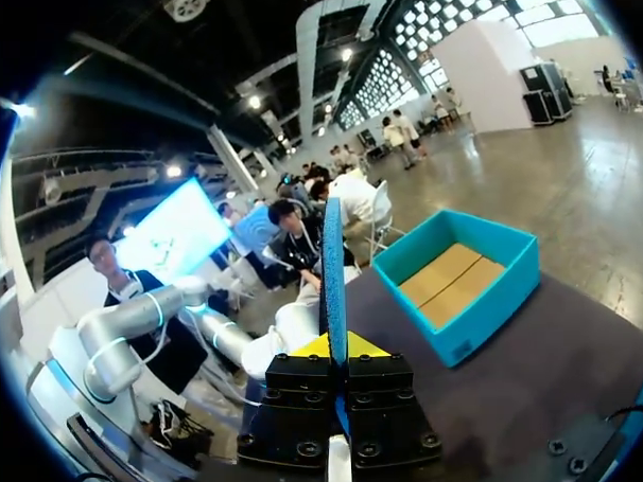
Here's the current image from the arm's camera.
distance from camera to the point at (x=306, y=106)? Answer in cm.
About 633.2 centimeters from the camera.
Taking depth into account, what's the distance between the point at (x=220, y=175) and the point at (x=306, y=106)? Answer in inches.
Roughly 137.9 inches in a straight line.
